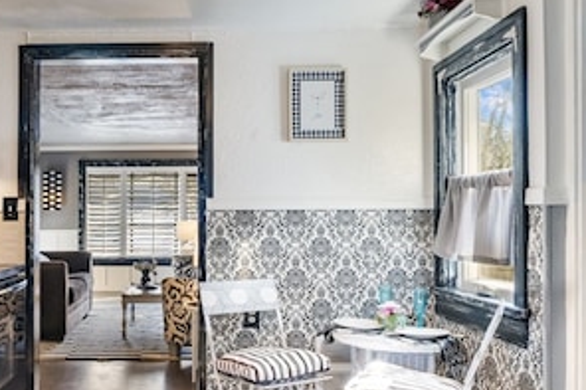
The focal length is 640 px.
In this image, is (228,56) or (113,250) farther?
(113,250)

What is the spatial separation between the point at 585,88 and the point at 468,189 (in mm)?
803

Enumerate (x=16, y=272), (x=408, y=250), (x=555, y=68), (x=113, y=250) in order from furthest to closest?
(x=113, y=250)
(x=408, y=250)
(x=16, y=272)
(x=555, y=68)

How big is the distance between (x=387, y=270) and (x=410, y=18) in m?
1.35

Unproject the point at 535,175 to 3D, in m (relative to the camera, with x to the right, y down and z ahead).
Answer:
(0.89, -0.07, 2.59)

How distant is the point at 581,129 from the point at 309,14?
1510 mm

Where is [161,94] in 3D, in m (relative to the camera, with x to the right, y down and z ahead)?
(-1.22, -0.92, 5.79)

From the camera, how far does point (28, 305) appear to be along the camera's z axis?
338cm

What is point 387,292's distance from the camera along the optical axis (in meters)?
3.43

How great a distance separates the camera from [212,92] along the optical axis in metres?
3.55

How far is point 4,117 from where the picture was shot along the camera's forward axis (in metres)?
3.43

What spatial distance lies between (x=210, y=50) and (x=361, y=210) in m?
1.21

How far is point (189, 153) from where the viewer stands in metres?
9.42

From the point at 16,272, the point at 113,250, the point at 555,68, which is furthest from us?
the point at 113,250

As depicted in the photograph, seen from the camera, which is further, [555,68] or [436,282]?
[436,282]

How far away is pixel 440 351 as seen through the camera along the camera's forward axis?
121 inches

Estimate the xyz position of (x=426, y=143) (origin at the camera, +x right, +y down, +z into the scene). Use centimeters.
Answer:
(70, -28, 368)

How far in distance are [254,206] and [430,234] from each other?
0.97 metres

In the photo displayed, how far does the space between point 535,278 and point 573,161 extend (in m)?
0.45

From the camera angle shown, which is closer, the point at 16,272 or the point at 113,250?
the point at 16,272

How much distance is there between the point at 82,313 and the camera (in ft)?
22.8

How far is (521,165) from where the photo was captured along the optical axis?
2661 millimetres

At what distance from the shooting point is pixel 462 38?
10.7 ft
